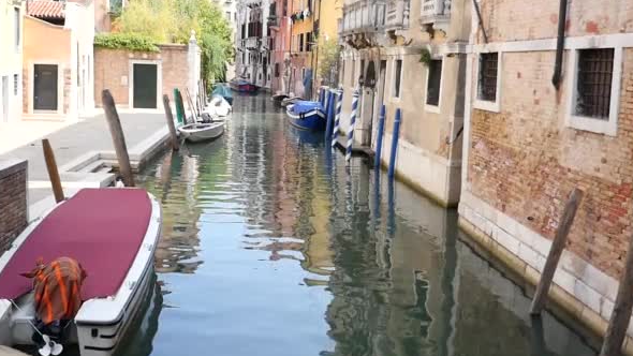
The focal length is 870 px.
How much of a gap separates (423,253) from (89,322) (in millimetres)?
5784

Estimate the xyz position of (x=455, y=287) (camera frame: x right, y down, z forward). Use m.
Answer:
(1.52, 1.21, 9.56)

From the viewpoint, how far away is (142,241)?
843 centimetres

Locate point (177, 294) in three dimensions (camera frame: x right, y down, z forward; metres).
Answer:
(-1.43, 1.19, 8.96)

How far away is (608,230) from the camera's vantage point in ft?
24.8

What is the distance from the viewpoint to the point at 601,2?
8057 mm

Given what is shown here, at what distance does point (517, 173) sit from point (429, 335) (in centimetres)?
301

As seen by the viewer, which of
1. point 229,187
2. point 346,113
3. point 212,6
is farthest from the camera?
point 212,6

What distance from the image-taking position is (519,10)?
10206 millimetres

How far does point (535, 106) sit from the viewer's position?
31.5 ft

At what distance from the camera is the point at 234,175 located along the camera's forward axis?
17861 millimetres

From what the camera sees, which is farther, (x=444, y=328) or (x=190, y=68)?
(x=190, y=68)

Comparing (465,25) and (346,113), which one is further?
(346,113)

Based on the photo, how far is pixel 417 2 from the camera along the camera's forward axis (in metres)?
16.9

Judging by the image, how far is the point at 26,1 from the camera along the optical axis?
25.4 metres

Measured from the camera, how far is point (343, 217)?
13602 mm

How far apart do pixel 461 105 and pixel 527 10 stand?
151 inches

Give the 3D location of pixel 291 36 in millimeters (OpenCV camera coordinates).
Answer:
(-1475, -8253, 51023)

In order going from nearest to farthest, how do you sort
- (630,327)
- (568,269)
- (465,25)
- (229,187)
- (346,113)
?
(630,327), (568,269), (465,25), (229,187), (346,113)

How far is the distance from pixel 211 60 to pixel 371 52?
18535mm

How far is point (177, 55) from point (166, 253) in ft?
69.8

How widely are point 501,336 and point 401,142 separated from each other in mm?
9637

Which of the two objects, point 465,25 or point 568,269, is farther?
point 465,25
